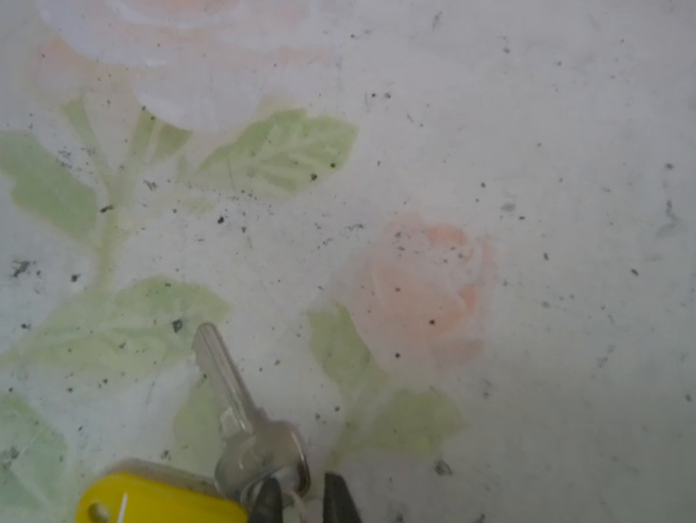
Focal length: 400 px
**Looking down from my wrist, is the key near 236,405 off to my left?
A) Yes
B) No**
A

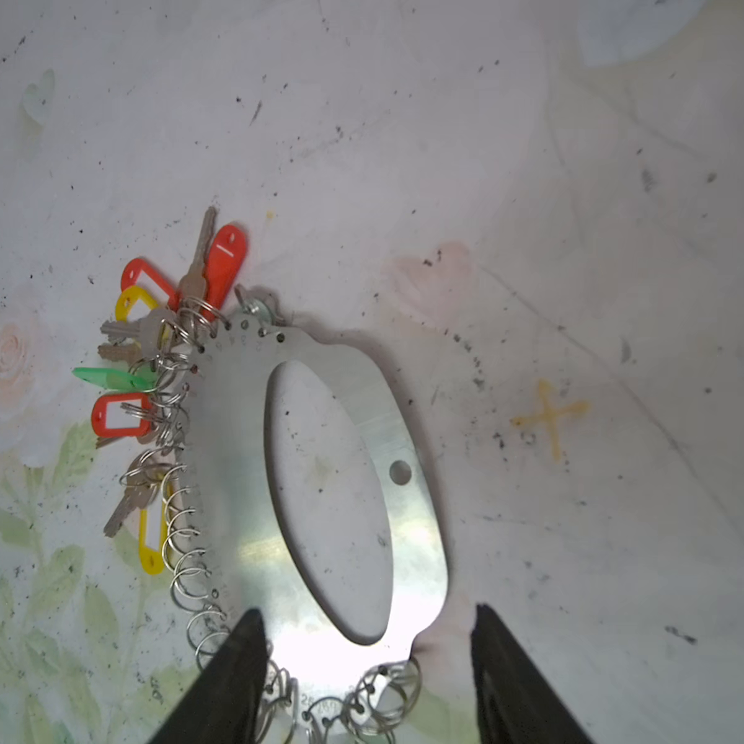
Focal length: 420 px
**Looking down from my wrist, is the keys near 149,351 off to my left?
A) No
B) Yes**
B

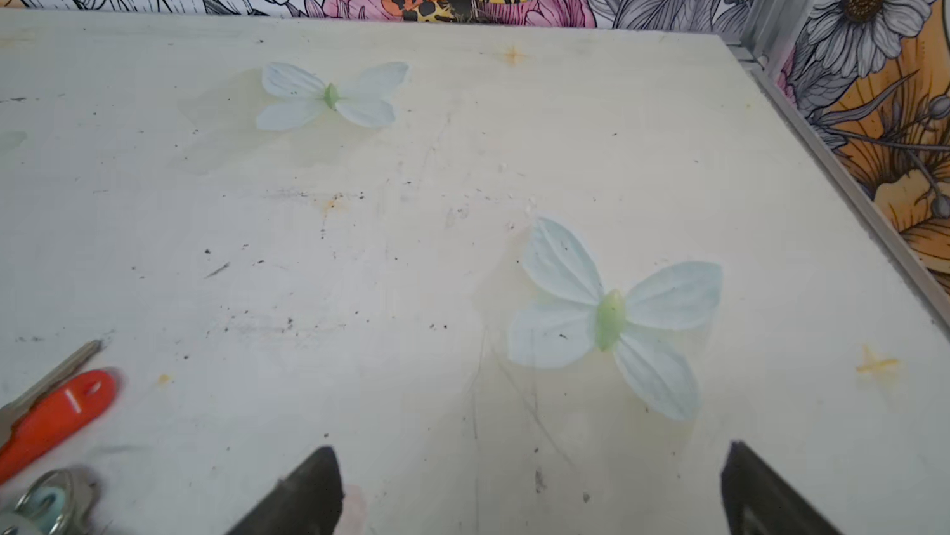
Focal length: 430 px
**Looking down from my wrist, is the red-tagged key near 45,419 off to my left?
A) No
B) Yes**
B

